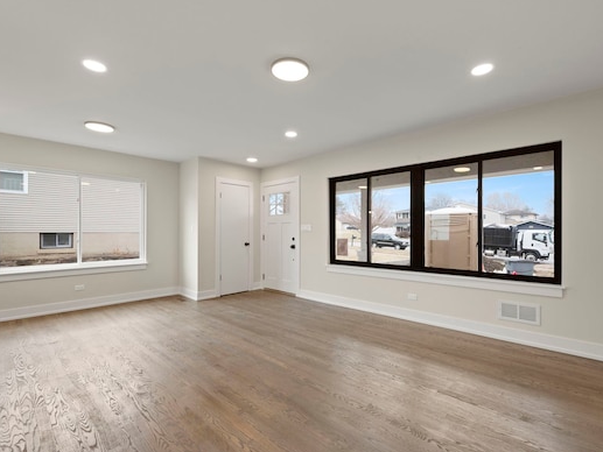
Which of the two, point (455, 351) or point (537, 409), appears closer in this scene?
point (537, 409)

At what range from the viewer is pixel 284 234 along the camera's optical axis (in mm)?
6005

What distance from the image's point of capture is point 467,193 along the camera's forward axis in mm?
3754

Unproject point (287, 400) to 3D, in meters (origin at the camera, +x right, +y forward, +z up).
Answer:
(-0.10, 2.16, -1.29)

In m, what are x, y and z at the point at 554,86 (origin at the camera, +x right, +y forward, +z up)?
(2.39, 2.79, 1.31)

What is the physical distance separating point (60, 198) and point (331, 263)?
4443 millimetres

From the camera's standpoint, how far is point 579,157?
9.60 ft

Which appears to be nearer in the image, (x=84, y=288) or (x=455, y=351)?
(x=455, y=351)

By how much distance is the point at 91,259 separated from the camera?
5012mm

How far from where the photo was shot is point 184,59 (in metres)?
2.43

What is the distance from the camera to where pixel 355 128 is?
4.02 meters

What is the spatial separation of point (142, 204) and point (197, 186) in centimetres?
110

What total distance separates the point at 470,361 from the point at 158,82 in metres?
3.93

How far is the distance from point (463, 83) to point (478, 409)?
2708 millimetres

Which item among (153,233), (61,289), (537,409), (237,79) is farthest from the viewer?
(153,233)

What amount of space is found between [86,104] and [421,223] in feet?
13.9

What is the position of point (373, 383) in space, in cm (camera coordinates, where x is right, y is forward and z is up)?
(60, 240, -130)

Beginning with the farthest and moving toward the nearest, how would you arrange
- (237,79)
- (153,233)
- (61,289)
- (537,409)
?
1. (153,233)
2. (61,289)
3. (237,79)
4. (537,409)

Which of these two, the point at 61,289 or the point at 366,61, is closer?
the point at 366,61

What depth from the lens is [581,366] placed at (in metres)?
2.65

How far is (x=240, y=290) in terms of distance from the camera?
239 inches

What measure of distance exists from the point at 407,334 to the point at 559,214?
81.1 inches

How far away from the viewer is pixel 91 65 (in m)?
2.50
